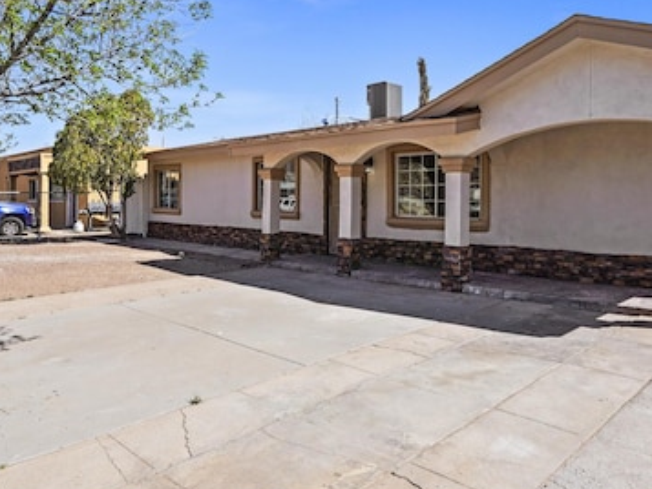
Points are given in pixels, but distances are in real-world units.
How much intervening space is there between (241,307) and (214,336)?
5.45 ft

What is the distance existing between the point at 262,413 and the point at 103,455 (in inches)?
47.1

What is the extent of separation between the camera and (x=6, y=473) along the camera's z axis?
377cm

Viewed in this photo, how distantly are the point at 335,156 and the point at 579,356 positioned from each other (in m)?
6.78

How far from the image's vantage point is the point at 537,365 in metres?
5.64

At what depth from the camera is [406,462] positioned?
3757 millimetres

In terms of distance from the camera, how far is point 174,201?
63.7 feet

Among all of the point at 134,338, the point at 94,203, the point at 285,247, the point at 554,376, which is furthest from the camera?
the point at 94,203

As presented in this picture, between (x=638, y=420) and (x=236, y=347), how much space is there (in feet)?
13.3

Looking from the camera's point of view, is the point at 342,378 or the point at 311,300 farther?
the point at 311,300

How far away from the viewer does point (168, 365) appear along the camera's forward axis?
593 centimetres

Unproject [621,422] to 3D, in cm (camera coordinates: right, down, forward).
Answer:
(224, 134, 428)

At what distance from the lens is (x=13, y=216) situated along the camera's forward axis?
20.7 metres

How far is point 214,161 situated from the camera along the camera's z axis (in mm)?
17121

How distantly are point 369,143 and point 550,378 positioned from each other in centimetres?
640

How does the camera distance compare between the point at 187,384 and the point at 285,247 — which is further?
the point at 285,247

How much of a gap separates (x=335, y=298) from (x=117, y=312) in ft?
10.9

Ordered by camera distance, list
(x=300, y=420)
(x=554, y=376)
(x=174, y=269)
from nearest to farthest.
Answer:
(x=300, y=420) → (x=554, y=376) → (x=174, y=269)

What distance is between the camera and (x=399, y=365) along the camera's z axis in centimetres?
574

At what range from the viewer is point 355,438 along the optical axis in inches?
162

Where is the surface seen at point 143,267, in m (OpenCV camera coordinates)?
(-4.19, 0.49, 13.13)

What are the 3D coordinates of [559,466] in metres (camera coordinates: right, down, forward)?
(1.50, 1.41, 3.66)

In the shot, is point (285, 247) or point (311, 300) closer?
point (311, 300)
